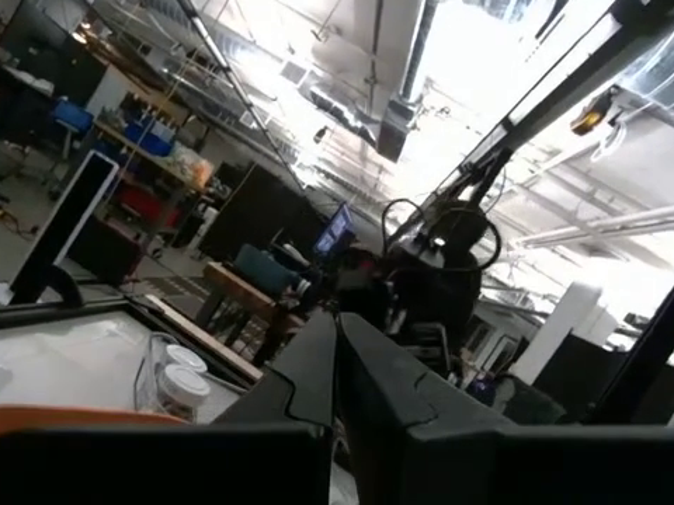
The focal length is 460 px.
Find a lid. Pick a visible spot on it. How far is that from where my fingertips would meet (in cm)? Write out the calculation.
Where the fingertips would meet: pixel (338, 335), depth ≈ 11.0 cm
Lid: pixel (186, 386), depth ≈ 38.3 cm
Forward = object depth - fingertip depth = 38.3 - 11.0 = 27.3 cm
Right of the fingertips ≈ -10.3 cm
Down from the fingertips ≈ 9.1 cm
Total distance = √(forward² + right² + down²) = √(27.3² + (-10.3)² + 9.1²) = 30.6 cm
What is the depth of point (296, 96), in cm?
492.0
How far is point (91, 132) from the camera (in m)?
4.491
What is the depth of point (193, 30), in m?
4.755
